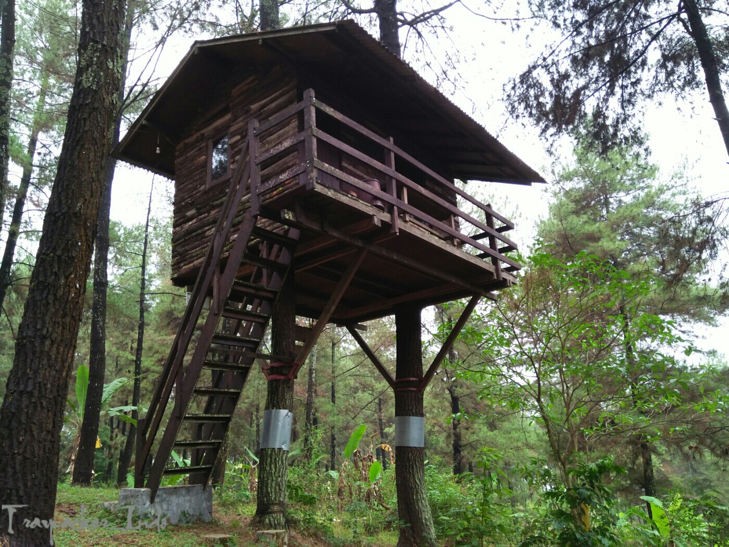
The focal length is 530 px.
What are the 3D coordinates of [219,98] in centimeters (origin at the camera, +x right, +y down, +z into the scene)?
(-268, -324, 975)

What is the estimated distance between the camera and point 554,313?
32.6ft

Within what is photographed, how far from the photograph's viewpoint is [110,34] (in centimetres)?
650

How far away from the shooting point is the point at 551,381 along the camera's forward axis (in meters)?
11.0

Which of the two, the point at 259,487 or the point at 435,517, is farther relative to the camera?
the point at 435,517

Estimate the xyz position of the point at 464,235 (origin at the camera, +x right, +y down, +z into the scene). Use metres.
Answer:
(1.54, -0.58, 8.12)

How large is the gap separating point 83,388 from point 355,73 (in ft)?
32.7

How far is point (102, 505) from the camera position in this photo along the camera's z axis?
7.42 metres

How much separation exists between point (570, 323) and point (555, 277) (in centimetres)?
100

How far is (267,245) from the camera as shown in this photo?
818 centimetres

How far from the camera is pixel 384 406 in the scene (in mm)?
33812

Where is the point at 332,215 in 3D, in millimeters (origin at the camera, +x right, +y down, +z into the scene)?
(-414, -751, 6816)

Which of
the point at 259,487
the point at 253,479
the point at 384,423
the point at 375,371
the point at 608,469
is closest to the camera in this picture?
the point at 608,469

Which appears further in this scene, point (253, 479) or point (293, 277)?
point (253, 479)

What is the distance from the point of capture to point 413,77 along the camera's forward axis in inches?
317

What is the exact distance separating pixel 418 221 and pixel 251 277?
3.02 meters

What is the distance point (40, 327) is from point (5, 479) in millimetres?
1417

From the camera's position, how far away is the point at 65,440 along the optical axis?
29.7 m

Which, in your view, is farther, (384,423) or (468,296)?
(384,423)

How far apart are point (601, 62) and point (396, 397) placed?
287 inches

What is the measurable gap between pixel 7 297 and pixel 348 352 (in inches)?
700

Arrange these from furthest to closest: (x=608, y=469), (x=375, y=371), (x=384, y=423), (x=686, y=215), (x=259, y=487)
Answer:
(x=384, y=423) > (x=375, y=371) > (x=686, y=215) > (x=259, y=487) > (x=608, y=469)

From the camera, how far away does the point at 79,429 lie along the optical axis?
13578 mm
